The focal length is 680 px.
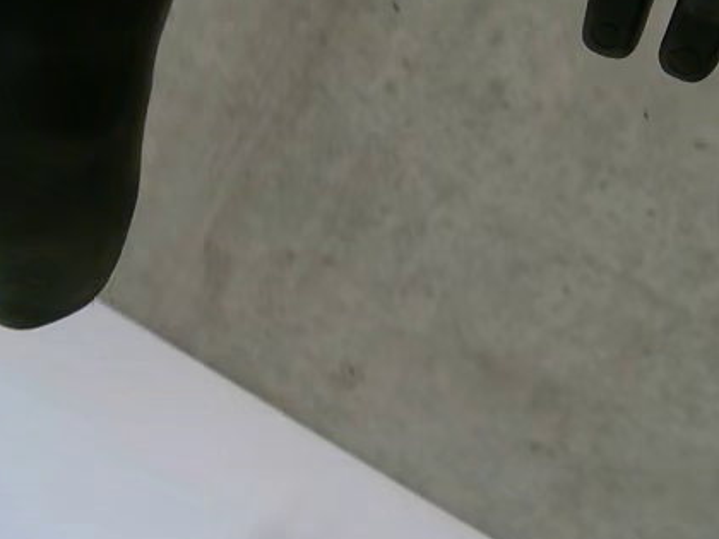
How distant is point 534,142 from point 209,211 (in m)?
0.344

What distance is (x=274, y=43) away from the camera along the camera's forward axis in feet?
2.236

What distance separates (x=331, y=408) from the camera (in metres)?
0.728

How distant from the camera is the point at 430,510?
69.8 centimetres

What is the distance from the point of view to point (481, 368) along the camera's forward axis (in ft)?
2.243

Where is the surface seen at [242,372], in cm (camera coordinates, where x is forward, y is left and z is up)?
(74.4, 12.4, -10.8)

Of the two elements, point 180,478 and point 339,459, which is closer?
point 180,478

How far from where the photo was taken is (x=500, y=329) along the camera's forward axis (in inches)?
26.48

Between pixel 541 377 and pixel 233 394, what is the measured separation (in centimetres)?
31.5

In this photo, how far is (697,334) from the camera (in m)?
0.629

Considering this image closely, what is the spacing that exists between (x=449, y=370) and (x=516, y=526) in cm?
17.5

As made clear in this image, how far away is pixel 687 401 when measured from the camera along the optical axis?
640mm

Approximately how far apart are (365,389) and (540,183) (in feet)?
0.908

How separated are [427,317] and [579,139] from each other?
0.232 meters

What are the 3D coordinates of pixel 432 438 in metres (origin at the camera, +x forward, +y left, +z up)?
(0.707, -0.076, -0.174)

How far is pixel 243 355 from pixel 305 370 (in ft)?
0.228

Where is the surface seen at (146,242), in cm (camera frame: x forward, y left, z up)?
(74.7, 22.8, 3.1)

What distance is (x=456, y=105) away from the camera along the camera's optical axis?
2.129 ft

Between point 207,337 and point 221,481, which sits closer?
point 221,481

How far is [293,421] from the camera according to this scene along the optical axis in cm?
73.2
